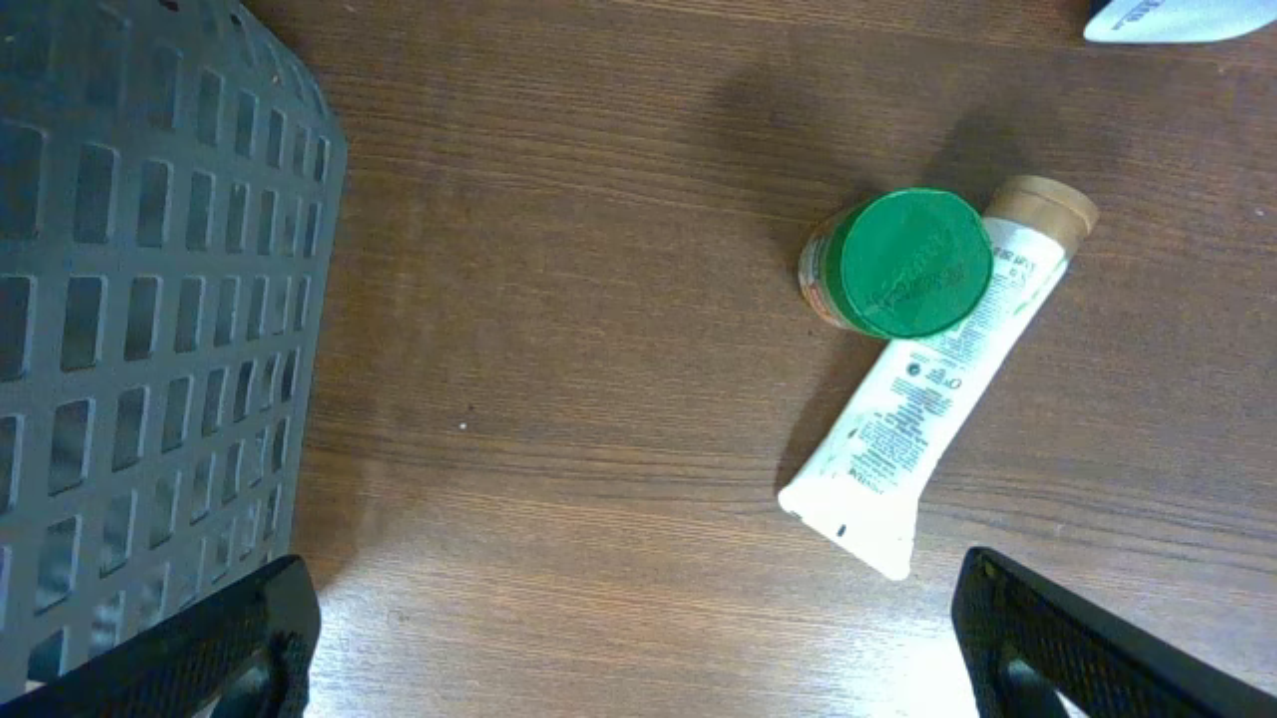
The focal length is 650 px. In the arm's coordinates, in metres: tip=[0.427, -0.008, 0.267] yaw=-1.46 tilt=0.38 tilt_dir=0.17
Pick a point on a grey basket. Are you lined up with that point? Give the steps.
Grey basket: pixel (174, 142)
Where the gripper would land: (651, 383)
Error right in the picture ≈ -0.150 m
Error up in the picture ≈ 0.093 m
Picture right, in the arm's axes = (cos(yaw), sin(yaw)) = (cos(-1.46), sin(-1.46)) = (0.111, -0.994)
Picture up, in the arm's axes = (-sin(yaw), cos(yaw)) = (0.994, 0.111)
Move = error right × picture right + error up × picture up = -0.150 × (0.111, -0.994) + 0.093 × (0.994, 0.111) = (0.076, 0.159) m
Goal = tip + move = (0.427, -0.008) + (0.076, 0.159) = (0.503, 0.151) m
Distance to move = √(0.076² + 0.159²) = 0.176 m
Lined up (within 0.02 m)? 0.176 ≥ 0.02, so no
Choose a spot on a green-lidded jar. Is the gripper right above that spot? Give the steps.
Green-lidded jar: pixel (898, 256)
Where the gripper would land: (651, 383)
Error right in the picture ≈ 0.106 m
Error up in the picture ≈ 0.065 m
Picture right, in the arm's axes = (cos(yaw), sin(yaw)) = (cos(-1.46), sin(-1.46)) = (0.111, -0.994)
Picture up, in the arm's axes = (-sin(yaw), cos(yaw)) = (0.994, 0.111)
Move = error right × picture right + error up × picture up = 0.106 × (0.111, -0.994) + 0.065 × (0.994, 0.111) = (0.076, -0.098) m
Goal = tip + move = (0.427, -0.008) + (0.076, -0.098) = (0.503, -0.106) m
Distance to move = √(0.076² + (-0.098)²) = 0.124 m
Lined up (within 0.02 m)? 0.124 ≥ 0.02, so no
